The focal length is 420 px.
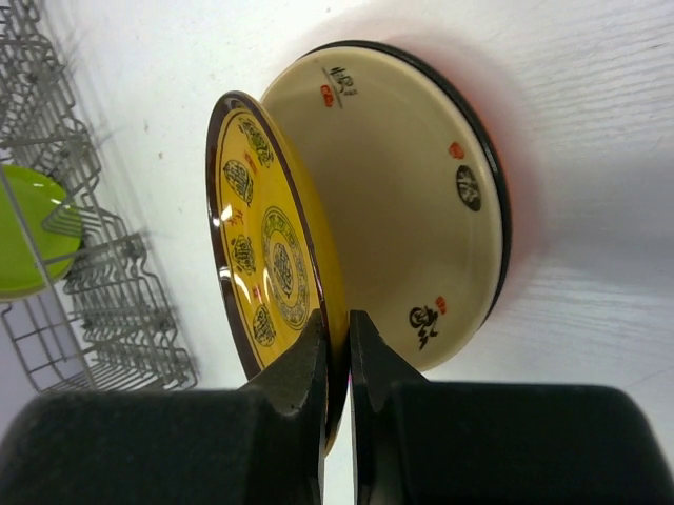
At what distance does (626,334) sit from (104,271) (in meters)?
0.54

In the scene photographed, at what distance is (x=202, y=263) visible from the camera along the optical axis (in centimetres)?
35.1

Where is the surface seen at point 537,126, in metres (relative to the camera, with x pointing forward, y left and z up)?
(0.151, -0.072, 0.047)

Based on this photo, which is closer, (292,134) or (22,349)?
(292,134)

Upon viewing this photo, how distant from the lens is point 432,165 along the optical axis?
16.2 centimetres

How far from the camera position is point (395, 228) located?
0.19 meters

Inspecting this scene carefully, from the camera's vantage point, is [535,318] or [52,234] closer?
[535,318]

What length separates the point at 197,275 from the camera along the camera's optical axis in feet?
1.19

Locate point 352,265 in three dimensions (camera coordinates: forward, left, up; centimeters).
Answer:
(21.8, -0.5, -0.5)

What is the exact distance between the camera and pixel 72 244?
52.2cm

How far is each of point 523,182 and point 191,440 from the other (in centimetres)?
15.9

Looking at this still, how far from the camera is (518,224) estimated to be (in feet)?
0.55

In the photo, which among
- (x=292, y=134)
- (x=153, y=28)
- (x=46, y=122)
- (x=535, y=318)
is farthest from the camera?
(x=46, y=122)

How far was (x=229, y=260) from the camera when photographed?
238mm

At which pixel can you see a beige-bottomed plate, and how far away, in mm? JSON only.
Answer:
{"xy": [412, 189], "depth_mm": 177}

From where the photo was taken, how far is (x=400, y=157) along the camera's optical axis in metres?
0.17

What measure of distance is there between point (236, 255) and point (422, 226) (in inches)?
4.31

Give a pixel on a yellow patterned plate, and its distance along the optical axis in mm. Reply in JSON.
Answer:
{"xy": [268, 263], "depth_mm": 214}

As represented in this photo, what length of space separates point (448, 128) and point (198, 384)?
0.40 metres
